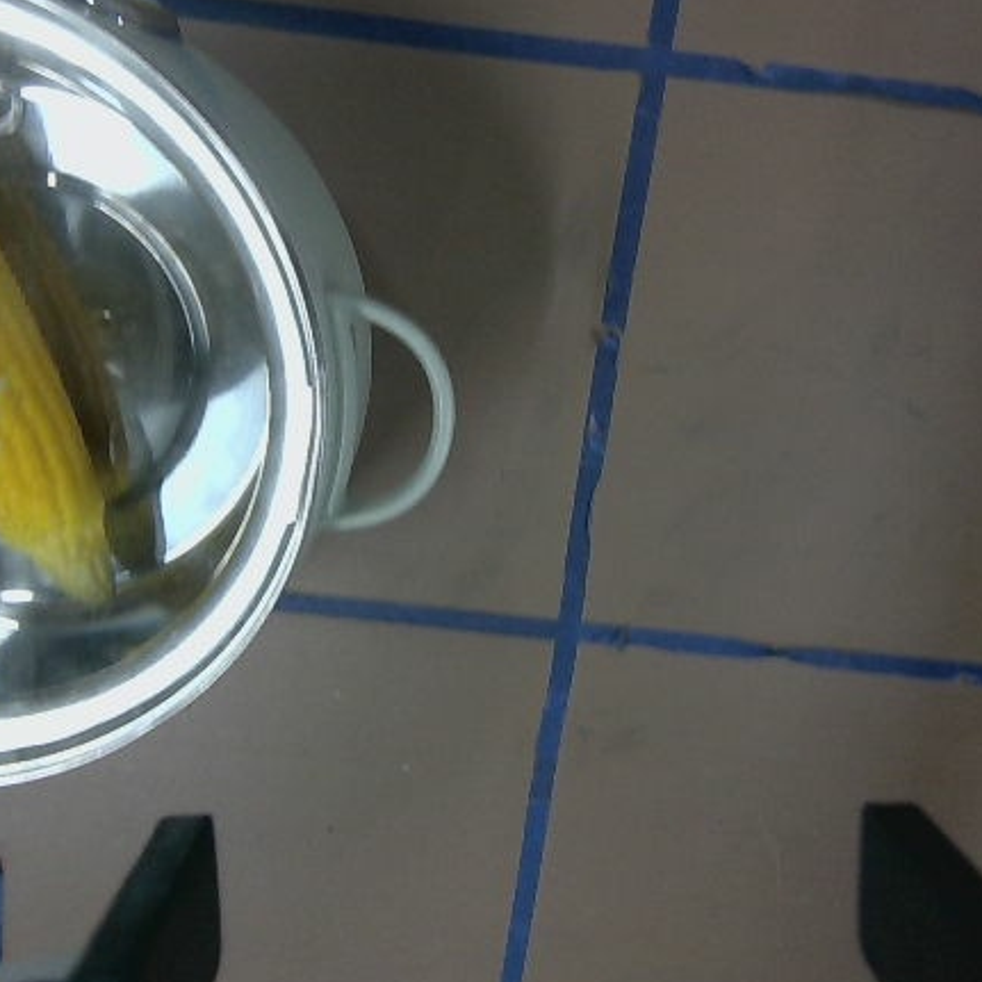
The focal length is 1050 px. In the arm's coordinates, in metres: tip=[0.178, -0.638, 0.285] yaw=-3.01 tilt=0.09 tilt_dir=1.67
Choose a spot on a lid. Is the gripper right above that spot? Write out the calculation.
Lid: at (21, 411)
Spot straight below the gripper: (486, 467)
Offset right in the image ≈ -0.153 m
Offset up in the image ≈ 0.038 m
Image right, in the arm's axes = (cos(yaw), sin(yaw)) = (cos(-3.01), sin(-3.01)) = (-0.991, -0.131)
Image up, in the arm's axes = (-sin(yaw), cos(yaw)) = (0.131, -0.991)
Move = offset right × image right + offset up × image up = -0.153 × (-0.991, -0.131) + 0.038 × (0.131, -0.991) = (0.157, -0.018) m
Target = tip + move = (0.178, -0.638) + (0.157, -0.018) = (0.335, -0.656) m
Length of the move = √(0.157² + (-0.018)²) = 0.158 m
Lined up (within 0.02 m)? 0.158 ≥ 0.02, so no
